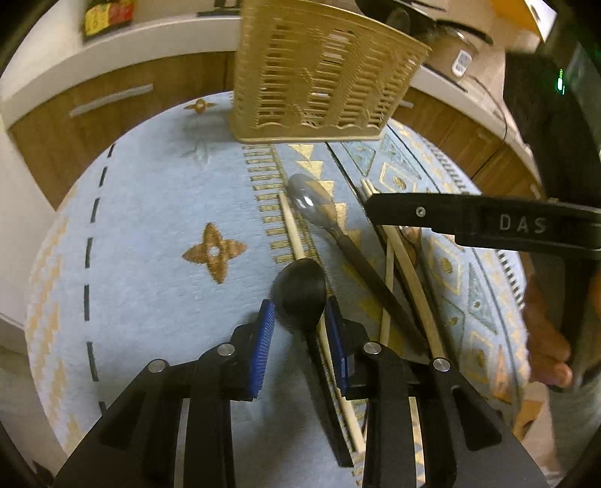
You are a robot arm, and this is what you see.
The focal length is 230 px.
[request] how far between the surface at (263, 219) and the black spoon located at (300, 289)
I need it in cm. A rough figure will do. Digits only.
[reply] 7
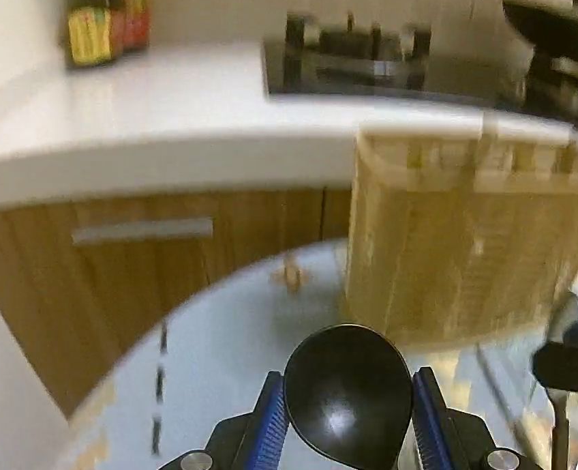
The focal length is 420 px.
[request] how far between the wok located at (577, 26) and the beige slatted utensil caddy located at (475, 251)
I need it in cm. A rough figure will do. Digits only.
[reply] 56
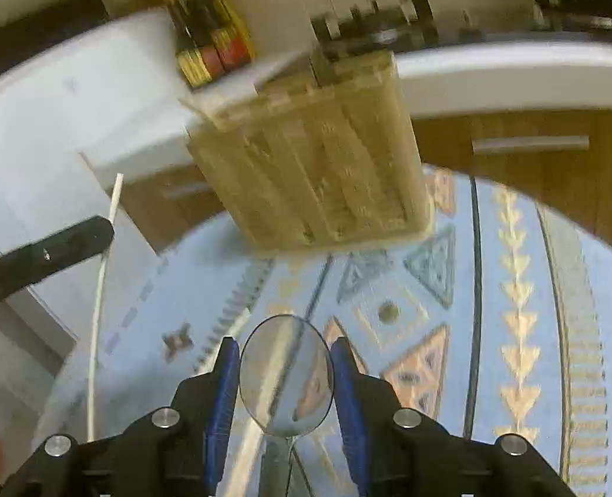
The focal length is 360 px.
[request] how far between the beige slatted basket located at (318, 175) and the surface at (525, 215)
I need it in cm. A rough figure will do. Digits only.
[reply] 18
